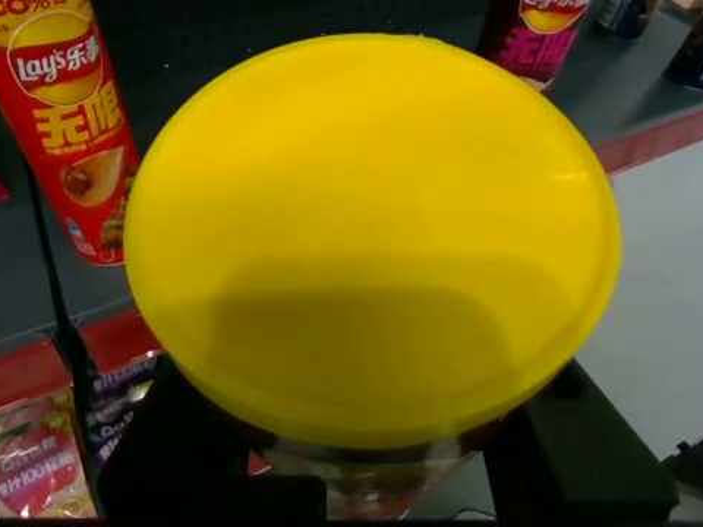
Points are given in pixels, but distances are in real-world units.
- the spot at pixel column 463, row 35 to the spot at pixel column 217, row 31 straight line: 326 mm
- the spot at pixel column 533, row 62 to the spot at pixel column 104, row 176 straight line: 325 mm
- the spot at pixel column 66, row 106 to the spot at pixel column 56, row 246 straight line: 145 mm
- the spot at pixel column 217, row 31 depth from viewpoint: 523 mm
- the spot at pixel column 43, row 501 camera distance: 568 mm
- the spot at pixel column 533, row 62 camera depth: 377 mm
